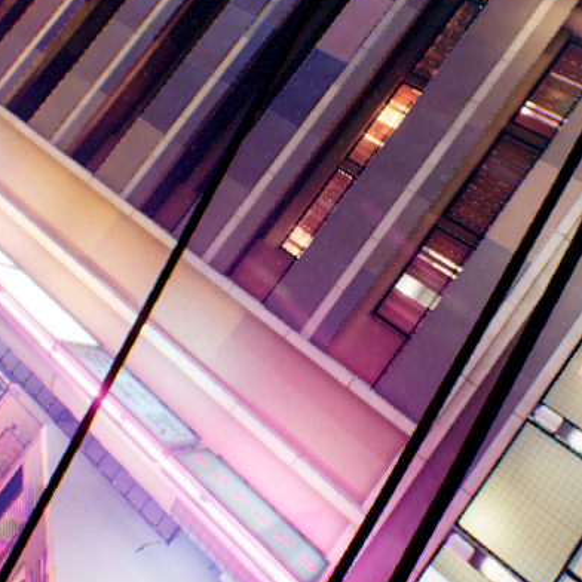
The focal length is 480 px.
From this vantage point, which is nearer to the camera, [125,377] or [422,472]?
[422,472]

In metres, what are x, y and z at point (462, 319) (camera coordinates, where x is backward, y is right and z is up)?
(-9.34, 3.52, -0.59)

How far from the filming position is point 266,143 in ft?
39.0

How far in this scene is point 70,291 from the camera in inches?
511

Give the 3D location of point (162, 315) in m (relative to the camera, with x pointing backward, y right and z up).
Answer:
(-11.91, -3.02, -0.59)

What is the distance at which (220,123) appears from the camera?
45.6ft

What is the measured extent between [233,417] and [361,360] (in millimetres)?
3167

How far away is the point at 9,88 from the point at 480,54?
13.6 metres

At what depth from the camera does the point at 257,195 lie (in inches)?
457

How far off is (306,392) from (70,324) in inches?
231

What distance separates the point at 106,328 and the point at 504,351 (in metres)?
9.36

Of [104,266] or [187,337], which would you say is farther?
[104,266]

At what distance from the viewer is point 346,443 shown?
32.0 feet

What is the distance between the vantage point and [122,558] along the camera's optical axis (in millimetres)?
14739

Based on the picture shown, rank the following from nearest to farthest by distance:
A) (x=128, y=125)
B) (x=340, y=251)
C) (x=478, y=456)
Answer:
(x=478, y=456), (x=340, y=251), (x=128, y=125)

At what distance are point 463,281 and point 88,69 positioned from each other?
12.3 meters

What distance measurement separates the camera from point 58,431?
18742 mm

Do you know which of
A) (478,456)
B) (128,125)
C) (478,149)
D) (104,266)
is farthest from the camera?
(128,125)

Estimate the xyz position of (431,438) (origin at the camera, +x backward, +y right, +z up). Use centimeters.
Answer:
(-912, 279, -291)

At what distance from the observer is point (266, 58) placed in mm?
13745

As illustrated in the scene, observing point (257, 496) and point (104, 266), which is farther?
point (104, 266)

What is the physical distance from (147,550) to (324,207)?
12.1 m

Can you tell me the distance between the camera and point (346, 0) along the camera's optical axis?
45.7ft
